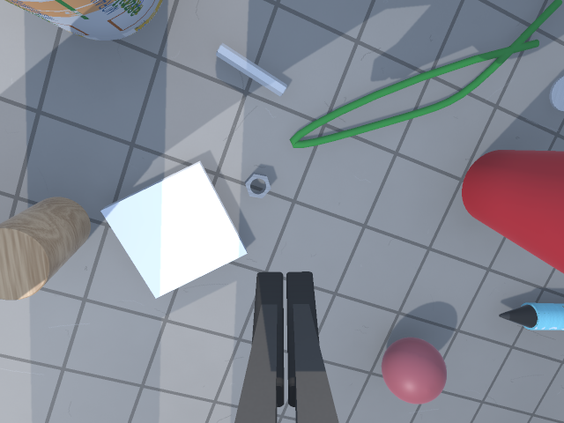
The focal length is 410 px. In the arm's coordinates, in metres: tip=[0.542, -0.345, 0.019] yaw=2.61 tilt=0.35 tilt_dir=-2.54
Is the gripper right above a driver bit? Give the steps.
Driver bit: at (251, 70)
Where the gripper would land: (255, 205)
Gap right in the image: about 0.000 m
Gap up in the image: about 0.075 m
Image right, in the arm's axes = (cos(yaw), sin(yaw)) = (cos(2.61), sin(2.61)) = (-0.862, 0.507)
Image up, in the arm's axes = (-sin(yaw), cos(yaw)) = (-0.507, -0.862)
Move = gap right * image right + gap up * image up = 0.000 * (-0.862, 0.507) + 0.075 * (-0.507, -0.862) = (-0.038, -0.065) m
Target = tip + move = (0.542, -0.345) + (-0.038, -0.065) = (0.504, -0.410) m
Length of the move = sqrt((-0.038)^2 + (-0.065)^2) = 0.075 m
Lined up (within 0.02 m)? 0.075 >= 0.02, so no
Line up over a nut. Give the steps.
Nut: at (263, 190)
Where the gripper would land: (255, 205)
Gap right in the image: about 0.005 m
Gap up in the image: about 0.010 m
Image right, in the arm's axes = (cos(yaw), sin(yaw)) = (cos(2.61), sin(2.61)) = (-0.862, 0.507)
Image up, in the arm's axes = (-sin(yaw), cos(yaw)) = (-0.507, -0.862)
Move = gap right * image right + gap up * image up = 0.005 * (-0.862, 0.507) + 0.010 * (-0.507, -0.862) = (-0.009, -0.006) m
Target = tip + move = (0.542, -0.345) + (-0.009, -0.006) = (0.533, -0.351) m
Length of the move = sqrt((-0.009)^2 + (-0.006)^2) = 0.011 m
Lined up before the move (within 0.02 m)? 0.011 < 0.02, so yes
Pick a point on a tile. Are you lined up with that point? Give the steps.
Tile: at (175, 229)
Where the gripper would land: (255, 205)
Gap right in the image: about -0.046 m
Gap up in the image: about -0.009 m
Image right, in the arm's axes = (cos(yaw), sin(yaw)) = (cos(2.61), sin(2.61)) = (-0.862, 0.507)
Image up, in the arm's axes = (-sin(yaw), cos(yaw)) = (-0.507, -0.862)
Move = gap right * image right + gap up * image up = -0.046 * (-0.862, 0.507) + (-0.009) * (-0.507, -0.862) = (0.044, -0.016) m
Target = tip + move = (0.542, -0.345) + (0.044, -0.016) = (0.586, -0.361) m
Length of the move = sqrt(0.044^2 + (-0.016)^2) = 0.047 m
Lined up (within 0.02 m)? 0.047 >= 0.02, so no
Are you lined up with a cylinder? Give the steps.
Cylinder: at (39, 245)
Where the gripper would land: (255, 205)
Gap right in the image: about -0.095 m
Gap up in the image: about 0.003 m
Image right, in the arm's axes = (cos(yaw), sin(yaw)) = (cos(2.61), sin(2.61)) = (-0.862, 0.507)
Image up, in the arm's axes = (-sin(yaw), cos(yaw)) = (-0.507, -0.862)
Move = gap right * image right + gap up * image up = -0.095 * (-0.862, 0.507) + 0.003 * (-0.507, -0.862) = (0.080, -0.051) m
Target = tip + move = (0.542, -0.345) + (0.080, -0.051) = (0.622, -0.396) m
Length of the move = sqrt(0.080^2 + (-0.051)^2) = 0.095 m
Lined up (within 0.02 m)? 0.095 >= 0.02, so no
